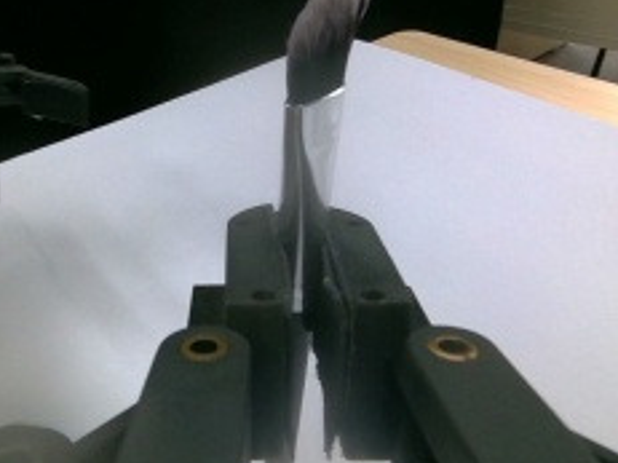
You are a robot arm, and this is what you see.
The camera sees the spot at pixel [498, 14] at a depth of one hundred thirty-six centimetres.
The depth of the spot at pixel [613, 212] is thirty-six centimetres.
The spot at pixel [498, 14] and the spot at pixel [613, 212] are one hundred fourteen centimetres apart.
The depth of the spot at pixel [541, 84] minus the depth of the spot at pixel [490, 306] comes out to twenty-four centimetres.
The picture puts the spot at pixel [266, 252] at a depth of eight centimetres.
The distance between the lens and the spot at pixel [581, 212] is thirty-six centimetres.
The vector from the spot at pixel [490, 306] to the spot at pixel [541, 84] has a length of thirty-two centimetres.
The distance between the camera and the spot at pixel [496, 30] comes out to one hundred thirty-eight centimetres.
